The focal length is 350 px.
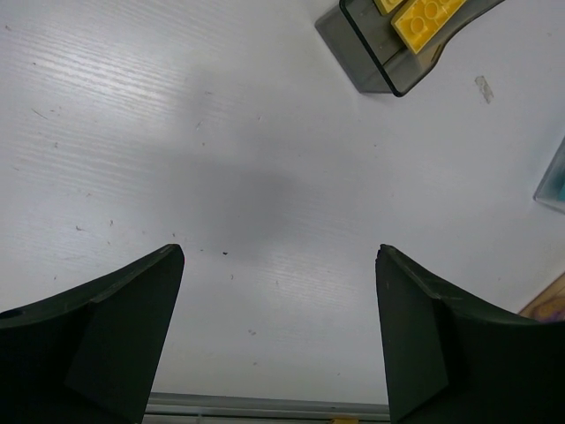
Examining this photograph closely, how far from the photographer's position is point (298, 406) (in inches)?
15.86

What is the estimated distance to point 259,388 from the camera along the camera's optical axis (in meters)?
0.38

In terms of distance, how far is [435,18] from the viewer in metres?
0.28

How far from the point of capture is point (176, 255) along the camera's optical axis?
0.15 metres

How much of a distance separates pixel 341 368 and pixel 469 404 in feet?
1.21

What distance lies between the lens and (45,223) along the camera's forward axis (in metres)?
0.28

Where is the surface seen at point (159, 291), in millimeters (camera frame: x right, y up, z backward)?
(-46, -28, -129)

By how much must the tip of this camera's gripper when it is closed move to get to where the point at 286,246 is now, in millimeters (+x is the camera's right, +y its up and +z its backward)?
(10, -14, -187)

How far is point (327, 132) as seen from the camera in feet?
1.02

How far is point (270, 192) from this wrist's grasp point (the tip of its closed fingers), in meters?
0.17

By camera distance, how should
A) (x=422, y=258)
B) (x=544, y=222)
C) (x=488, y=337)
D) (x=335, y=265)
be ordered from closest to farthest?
(x=488, y=337) → (x=335, y=265) → (x=422, y=258) → (x=544, y=222)

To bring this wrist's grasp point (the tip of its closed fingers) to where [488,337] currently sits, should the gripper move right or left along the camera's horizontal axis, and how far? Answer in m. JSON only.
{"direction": "right", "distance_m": 0.040}

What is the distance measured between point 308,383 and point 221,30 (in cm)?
36.9

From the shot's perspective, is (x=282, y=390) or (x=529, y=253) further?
(x=529, y=253)

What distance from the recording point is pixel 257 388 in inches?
14.99

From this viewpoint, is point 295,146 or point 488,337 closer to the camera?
point 488,337

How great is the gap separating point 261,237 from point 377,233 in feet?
0.40

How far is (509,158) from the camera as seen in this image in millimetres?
371

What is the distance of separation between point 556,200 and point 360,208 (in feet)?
0.81

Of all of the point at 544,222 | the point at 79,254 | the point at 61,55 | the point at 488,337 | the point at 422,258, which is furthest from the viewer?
the point at 544,222

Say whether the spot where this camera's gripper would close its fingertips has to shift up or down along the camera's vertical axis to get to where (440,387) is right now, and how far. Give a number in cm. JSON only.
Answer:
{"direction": "down", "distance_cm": 1.9}

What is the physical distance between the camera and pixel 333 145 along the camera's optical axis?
1.041 feet

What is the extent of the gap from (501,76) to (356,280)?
25.0cm

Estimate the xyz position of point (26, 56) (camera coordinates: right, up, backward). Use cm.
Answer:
(-18.1, 11.2, -24.2)

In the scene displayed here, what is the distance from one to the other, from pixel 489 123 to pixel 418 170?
0.09 metres

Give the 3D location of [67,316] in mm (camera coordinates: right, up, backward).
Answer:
(-51, -24, -81)

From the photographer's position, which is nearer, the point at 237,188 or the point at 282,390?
the point at 237,188
